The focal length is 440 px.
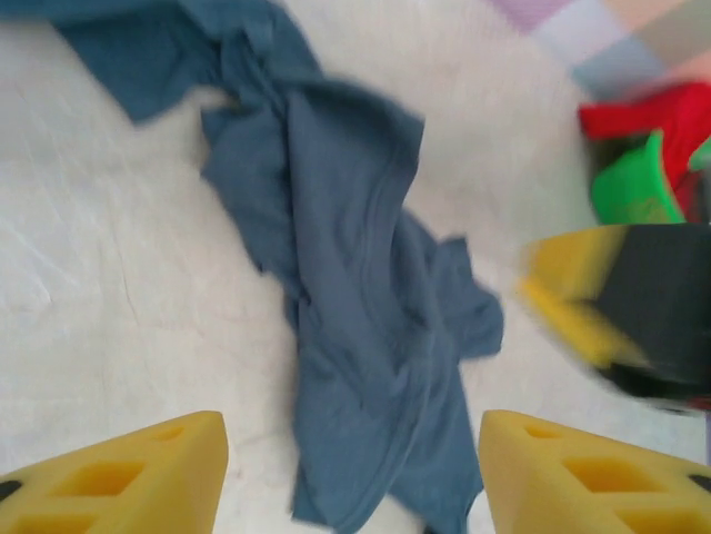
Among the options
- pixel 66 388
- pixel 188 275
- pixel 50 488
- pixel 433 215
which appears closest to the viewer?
pixel 50 488

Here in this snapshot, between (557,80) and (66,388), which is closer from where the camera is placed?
(66,388)

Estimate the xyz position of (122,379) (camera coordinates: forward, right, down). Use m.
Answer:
(0.262, -0.137, 0.067)

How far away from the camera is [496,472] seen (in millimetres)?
85

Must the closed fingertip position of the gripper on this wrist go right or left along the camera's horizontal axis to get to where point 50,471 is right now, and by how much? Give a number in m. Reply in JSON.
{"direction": "left", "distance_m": 0.047}

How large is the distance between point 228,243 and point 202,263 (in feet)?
0.076

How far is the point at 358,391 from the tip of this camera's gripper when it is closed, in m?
0.212

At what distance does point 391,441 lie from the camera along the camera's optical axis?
0.987 ft

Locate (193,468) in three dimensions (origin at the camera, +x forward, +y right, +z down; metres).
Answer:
(0.076, -0.027, 0.035)

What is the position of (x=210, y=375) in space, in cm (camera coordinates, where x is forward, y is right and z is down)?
(28.8, -9.2, 7.1)

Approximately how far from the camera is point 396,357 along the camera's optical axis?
0.303 m

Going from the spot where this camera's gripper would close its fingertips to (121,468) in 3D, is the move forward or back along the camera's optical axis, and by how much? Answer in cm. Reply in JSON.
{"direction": "back", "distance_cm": 2.2}

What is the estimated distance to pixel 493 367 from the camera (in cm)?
42.6

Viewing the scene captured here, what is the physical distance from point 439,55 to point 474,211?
17.1 centimetres

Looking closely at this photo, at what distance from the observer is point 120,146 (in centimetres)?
28.1

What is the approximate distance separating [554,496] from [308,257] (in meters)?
0.240

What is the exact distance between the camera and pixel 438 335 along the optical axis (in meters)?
0.326

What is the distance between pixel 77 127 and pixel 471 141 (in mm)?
359

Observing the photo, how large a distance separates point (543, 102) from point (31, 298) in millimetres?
567

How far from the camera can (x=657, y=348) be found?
0.525 ft

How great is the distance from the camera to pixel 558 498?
0.061 metres

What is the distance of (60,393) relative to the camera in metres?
0.245

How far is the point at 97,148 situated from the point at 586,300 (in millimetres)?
288

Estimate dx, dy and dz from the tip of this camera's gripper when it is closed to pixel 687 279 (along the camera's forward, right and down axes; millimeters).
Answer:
(69, 126, -31)

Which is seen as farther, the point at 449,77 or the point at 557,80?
the point at 557,80

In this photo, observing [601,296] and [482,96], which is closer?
[601,296]

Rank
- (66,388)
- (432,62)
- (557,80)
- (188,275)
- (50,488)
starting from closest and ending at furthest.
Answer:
(50,488) < (66,388) < (188,275) < (432,62) < (557,80)
